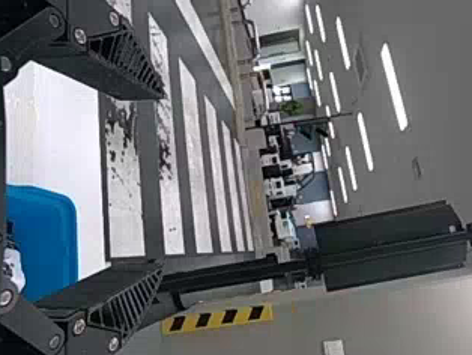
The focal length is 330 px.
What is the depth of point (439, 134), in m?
3.539
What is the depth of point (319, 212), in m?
13.203
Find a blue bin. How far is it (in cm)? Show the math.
Location: (42, 211)
Edge pixels: (17, 243), (77, 240)
Span in the image = sqrt((77 - 17)^2 + (243 - 240)^2) = 60 px
Actual span ≈ 7.2 cm
Distance = focal length * actual span / span in the image = 330 * 7.2 / 60 = 39.6 cm
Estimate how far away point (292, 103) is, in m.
12.312
